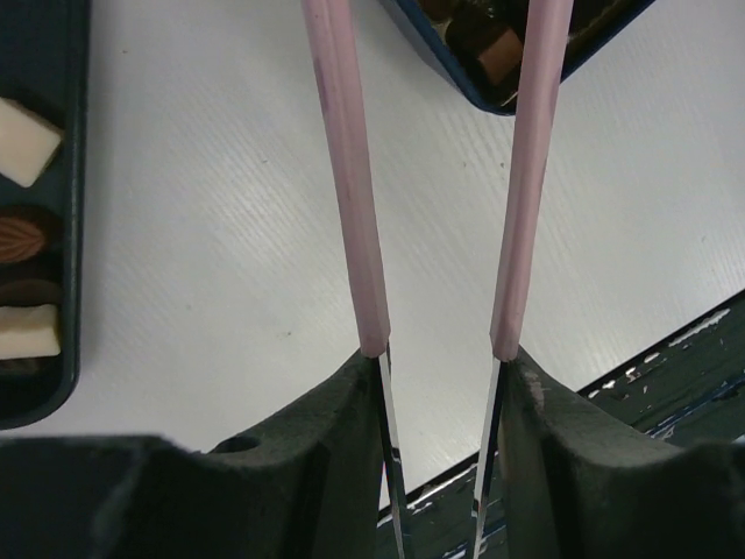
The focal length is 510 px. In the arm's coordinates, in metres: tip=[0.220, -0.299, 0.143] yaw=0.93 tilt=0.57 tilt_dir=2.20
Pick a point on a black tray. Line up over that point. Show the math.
Black tray: pixel (72, 175)
Going straight down, the gripper lands at: (396, 235)
Error right in the picture ≈ -0.137 m
Error up in the picture ≈ 0.040 m
Picture right, in the arm's axes = (cos(yaw), sin(yaw)) = (cos(0.93), sin(0.93)) = (0.598, 0.802)
Picture up, in the arm's axes = (-sin(yaw), cos(yaw)) = (-0.802, 0.598)
Move = error right × picture right + error up × picture up = -0.137 × (0.598, 0.802) + 0.040 × (-0.802, 0.598) = (-0.114, -0.086) m
Target = tip + move = (0.220, -0.299) + (-0.114, -0.086) = (0.106, -0.385) m
Distance to move = √((-0.114)² + (-0.086)²) = 0.143 m
Already lined up (within 0.02 m)? 0.143 ≥ 0.02, so no
